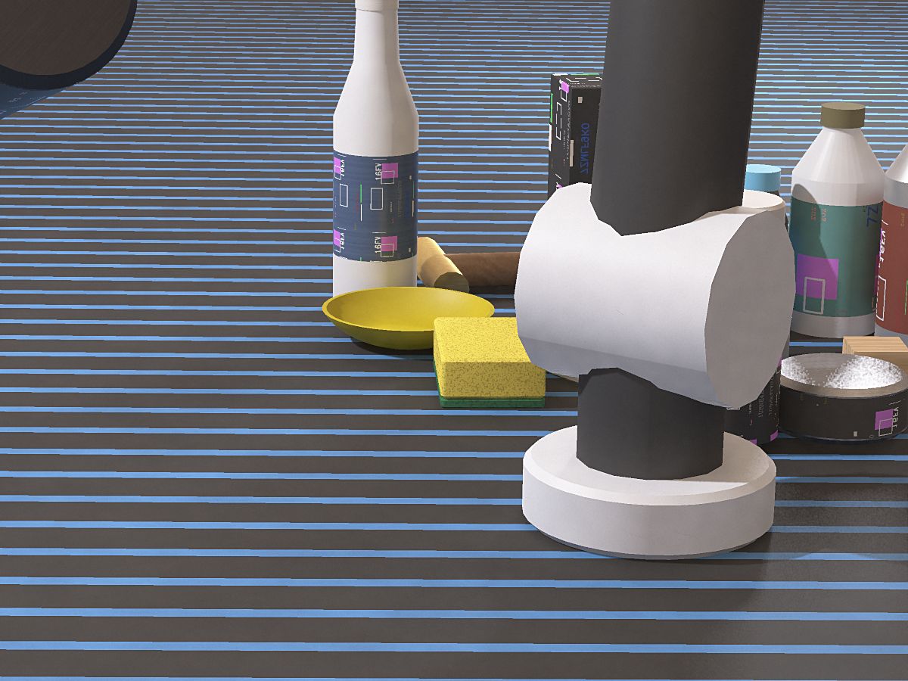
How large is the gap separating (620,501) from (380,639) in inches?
6.51

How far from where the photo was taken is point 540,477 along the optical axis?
125.0 cm

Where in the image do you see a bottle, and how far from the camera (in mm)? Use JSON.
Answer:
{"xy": [837, 228], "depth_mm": 1624}

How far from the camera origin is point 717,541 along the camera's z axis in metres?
1.227

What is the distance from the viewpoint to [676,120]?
1200 mm

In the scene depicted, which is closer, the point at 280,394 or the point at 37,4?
the point at 37,4

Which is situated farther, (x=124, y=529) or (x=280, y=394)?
(x=280, y=394)

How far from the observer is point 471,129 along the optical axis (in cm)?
237.5

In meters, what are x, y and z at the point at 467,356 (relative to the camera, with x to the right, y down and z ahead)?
(0.009, 0.010, 1.470)

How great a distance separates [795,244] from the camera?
1646 mm

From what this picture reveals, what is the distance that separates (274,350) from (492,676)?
0.549 m

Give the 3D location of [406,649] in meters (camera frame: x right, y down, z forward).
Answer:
(-0.022, 0.144, 1.108)

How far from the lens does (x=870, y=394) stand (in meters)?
1.405

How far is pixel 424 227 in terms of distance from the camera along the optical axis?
195.3cm

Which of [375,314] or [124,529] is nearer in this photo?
[124,529]

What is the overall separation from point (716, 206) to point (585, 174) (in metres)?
0.421

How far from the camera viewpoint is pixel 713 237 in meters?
1.194

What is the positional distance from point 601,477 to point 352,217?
47.3 centimetres
